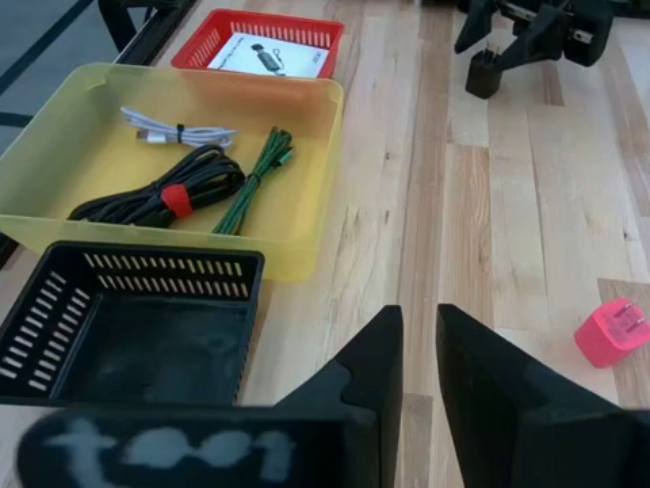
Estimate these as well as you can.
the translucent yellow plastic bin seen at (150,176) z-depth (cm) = 41.3
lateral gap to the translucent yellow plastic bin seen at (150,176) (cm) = 23.1 to the left
